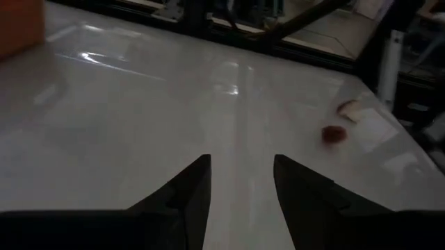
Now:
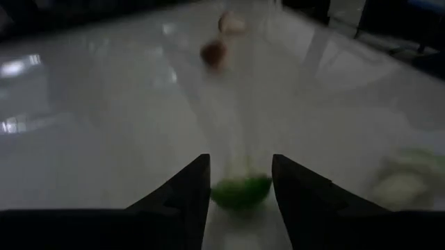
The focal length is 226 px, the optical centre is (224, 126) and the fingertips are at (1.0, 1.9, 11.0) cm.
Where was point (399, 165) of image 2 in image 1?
out of view
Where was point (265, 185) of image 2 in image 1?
out of view
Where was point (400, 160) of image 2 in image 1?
out of view
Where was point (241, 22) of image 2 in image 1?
[359, 113]
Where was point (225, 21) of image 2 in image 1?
[349, 107]
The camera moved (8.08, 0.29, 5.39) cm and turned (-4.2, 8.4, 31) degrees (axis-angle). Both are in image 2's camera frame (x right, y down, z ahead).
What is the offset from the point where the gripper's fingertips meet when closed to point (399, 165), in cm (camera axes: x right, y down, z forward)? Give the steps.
Match in image 1: out of view, so can't triangulate
Depth by eye ≈ 11.1 cm
Right of the camera ≈ 8.8 cm
Down from the camera ≈ 1.9 cm
Offset = (right, down, depth) - fingertips = (8.8, 1.9, 11.1) - (1.0, 1.9, 11.0) = (7.8, 0.0, 0.1) cm
Between the fingers? no
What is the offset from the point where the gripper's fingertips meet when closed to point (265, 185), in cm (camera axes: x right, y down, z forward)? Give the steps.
Match in image 1: out of view, so can't triangulate
Depth by eye ≈ 11.0 cm
Right of the camera = (x - centre x) × depth / focal length = (265 - 224) × 11.0 / 226 = 2.0 cm
Down from the camera = (y - centre y) × depth / focal length = (185 - 126) × 11.0 / 226 = 2.9 cm
Offset = (right, down, depth) - fingertips = (2.0, 2.9, 11.0) - (1.0, 1.9, 11.0) = (1.0, 1.0, 0.0) cm
Between the fingers? yes
